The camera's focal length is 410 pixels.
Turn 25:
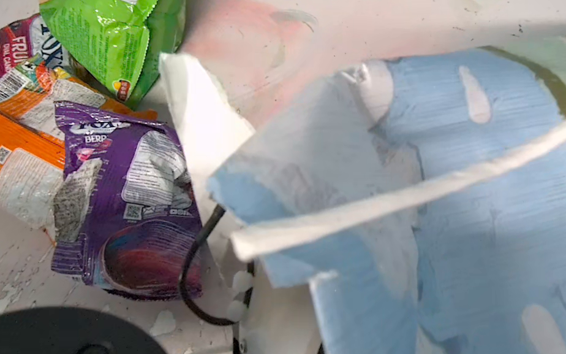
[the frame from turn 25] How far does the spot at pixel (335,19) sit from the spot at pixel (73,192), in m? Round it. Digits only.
0.26

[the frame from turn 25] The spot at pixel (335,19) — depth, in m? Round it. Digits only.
0.41

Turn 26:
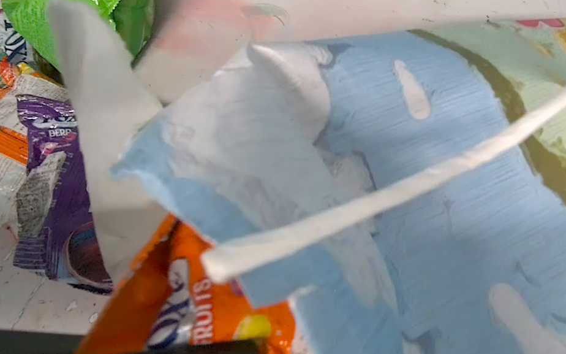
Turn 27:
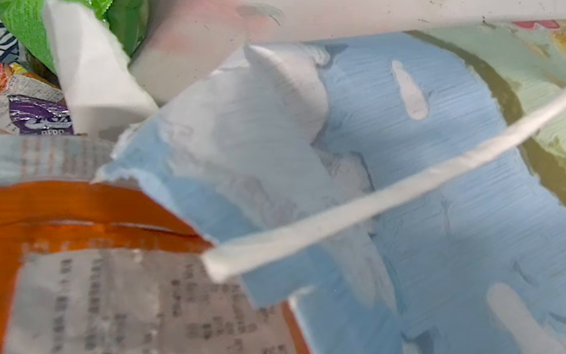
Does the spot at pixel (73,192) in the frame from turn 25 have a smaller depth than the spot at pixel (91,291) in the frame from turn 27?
no

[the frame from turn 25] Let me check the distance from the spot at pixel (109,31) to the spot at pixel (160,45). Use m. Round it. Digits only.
0.04

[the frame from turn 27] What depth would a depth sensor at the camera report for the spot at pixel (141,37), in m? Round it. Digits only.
0.46

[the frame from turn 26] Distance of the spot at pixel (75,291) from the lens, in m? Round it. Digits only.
0.39

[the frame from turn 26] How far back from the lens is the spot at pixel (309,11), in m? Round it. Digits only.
0.42

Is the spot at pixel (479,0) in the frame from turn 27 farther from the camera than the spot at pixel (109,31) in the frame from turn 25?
no

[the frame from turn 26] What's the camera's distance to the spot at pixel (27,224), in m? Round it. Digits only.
0.37

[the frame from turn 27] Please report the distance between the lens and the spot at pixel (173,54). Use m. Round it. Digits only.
0.45

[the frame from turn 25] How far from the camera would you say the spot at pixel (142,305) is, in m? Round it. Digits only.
0.37

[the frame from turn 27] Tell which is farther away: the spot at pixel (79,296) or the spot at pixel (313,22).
spot at pixel (313,22)

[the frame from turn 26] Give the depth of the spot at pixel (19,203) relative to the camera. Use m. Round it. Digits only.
0.39

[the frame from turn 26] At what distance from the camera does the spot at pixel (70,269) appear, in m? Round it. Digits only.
0.35

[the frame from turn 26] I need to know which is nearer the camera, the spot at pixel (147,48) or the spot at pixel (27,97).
spot at pixel (27,97)

